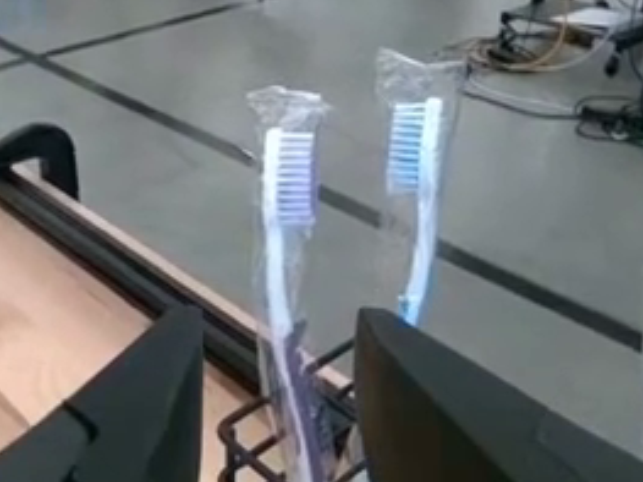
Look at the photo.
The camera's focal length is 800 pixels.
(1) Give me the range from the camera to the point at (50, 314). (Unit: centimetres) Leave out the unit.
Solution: 45
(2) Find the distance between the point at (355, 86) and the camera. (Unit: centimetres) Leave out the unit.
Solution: 308
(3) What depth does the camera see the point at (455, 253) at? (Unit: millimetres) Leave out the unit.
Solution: 2135
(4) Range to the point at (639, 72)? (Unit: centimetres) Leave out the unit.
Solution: 318
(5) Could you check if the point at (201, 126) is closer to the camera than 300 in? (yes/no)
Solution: yes
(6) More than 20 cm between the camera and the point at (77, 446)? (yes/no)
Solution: no
